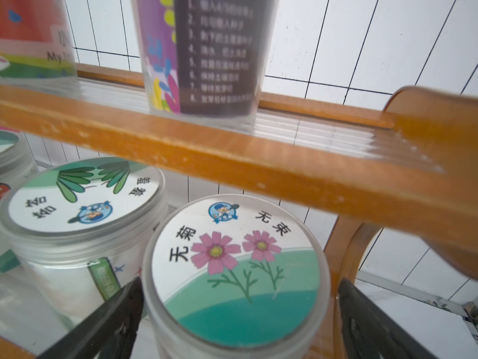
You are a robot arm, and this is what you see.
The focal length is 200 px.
Input: What move in the plane normal to the approach direction makes the tool tip face the container @ 236,271 head-on? (in cm) Reply in plain English.
Output: 0.2 cm left and 2.0 cm up in the end effector's frame.
